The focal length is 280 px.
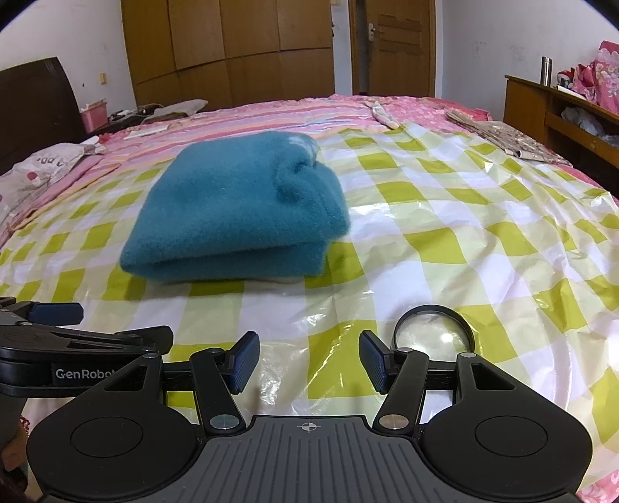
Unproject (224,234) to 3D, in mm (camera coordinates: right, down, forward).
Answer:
(-71, -28, 233)

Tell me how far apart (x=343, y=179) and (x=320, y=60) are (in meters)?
2.06

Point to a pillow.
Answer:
[50, 163]

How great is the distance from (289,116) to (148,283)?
2.473 ft

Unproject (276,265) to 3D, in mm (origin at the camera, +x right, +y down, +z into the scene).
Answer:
(-28, -2, 250)

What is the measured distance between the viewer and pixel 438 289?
23.2 cm

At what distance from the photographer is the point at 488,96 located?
1.74 m

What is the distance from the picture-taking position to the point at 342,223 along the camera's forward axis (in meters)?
0.23

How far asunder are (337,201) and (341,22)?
9.258 ft

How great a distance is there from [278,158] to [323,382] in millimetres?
215

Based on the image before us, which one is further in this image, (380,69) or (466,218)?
(380,69)

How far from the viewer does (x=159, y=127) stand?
1046 mm

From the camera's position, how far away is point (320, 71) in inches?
74.61

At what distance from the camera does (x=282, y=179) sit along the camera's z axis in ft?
0.83

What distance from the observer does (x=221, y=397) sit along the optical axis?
0.215 feet

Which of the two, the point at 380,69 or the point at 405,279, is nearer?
the point at 405,279

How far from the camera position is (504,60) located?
4.530 ft

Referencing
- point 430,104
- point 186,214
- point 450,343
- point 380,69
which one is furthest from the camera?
point 380,69
